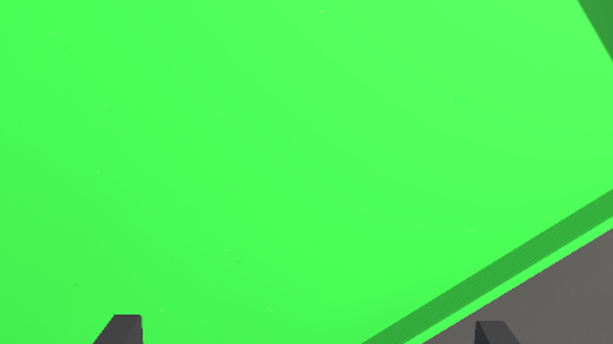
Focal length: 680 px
- the point at <477, 209> observed depth: 199 mm.
- the tray at pixel <213, 126> range from camera: 188 mm.
- the point at <16, 209> depth from viewpoint: 194 mm.
- the point at <609, 82> observed depth: 188 mm.
